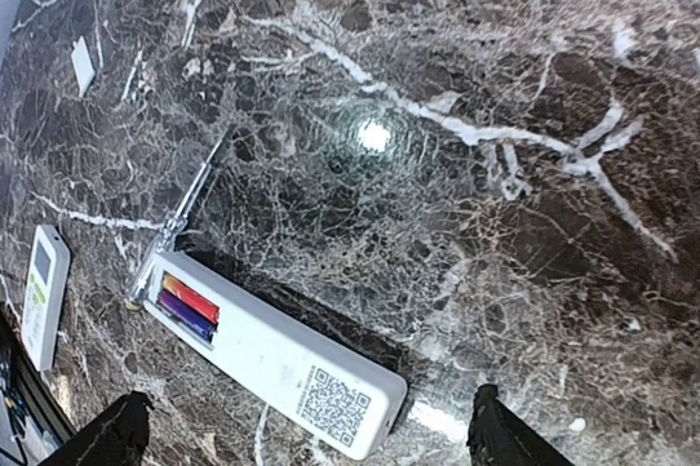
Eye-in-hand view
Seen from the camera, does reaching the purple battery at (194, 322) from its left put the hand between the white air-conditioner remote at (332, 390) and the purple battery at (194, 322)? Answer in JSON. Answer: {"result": "no"}
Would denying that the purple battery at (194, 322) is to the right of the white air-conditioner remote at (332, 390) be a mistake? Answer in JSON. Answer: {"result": "no"}
